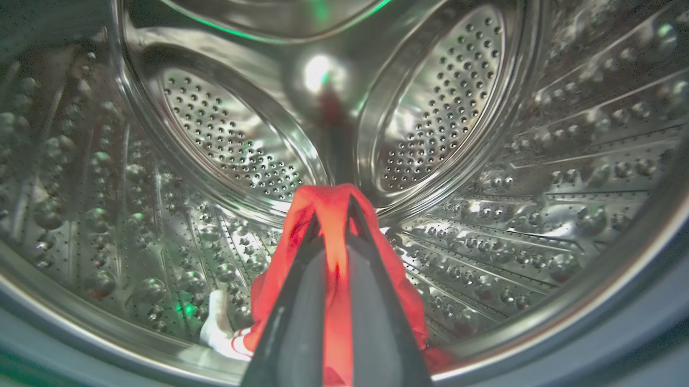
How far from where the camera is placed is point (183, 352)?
19.2 cm

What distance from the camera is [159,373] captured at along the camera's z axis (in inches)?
6.61

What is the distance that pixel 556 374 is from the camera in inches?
5.32

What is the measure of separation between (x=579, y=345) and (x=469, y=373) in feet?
0.23

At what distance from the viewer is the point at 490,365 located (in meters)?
0.17

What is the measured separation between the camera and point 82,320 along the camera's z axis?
152 millimetres

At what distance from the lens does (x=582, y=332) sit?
134mm

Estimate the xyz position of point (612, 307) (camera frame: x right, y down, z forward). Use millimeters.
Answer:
(139, 62, 127)

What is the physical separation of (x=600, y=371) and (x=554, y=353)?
0.03 m

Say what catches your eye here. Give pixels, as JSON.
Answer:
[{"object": "drum", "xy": [225, 134]}, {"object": "red garment", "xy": [395, 268]}]

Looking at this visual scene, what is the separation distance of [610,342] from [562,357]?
0.087 ft

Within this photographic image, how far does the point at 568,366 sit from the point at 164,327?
0.27m

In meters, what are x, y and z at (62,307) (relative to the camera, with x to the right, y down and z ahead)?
(-0.162, 0.071, 0.144)

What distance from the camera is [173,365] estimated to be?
17.6cm

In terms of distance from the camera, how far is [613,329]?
0.12m
